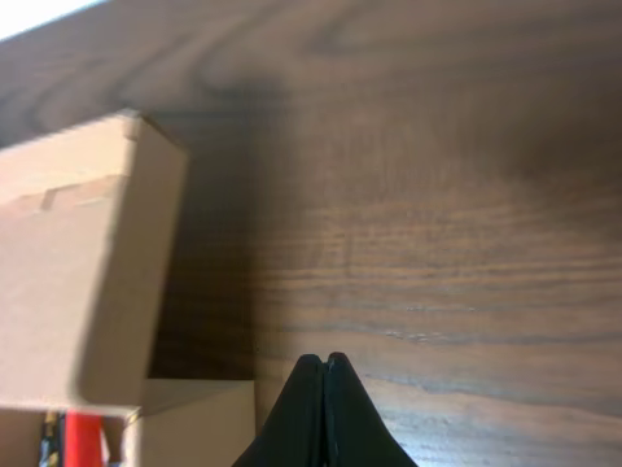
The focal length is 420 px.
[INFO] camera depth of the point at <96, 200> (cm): 24.8
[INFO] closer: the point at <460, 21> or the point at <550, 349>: point at <550, 349>
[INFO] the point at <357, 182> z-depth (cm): 26.0
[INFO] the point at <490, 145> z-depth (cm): 22.9
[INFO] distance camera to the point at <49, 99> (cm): 40.4
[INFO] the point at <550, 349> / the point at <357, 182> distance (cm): 13.8
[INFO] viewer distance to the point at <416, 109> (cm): 25.0
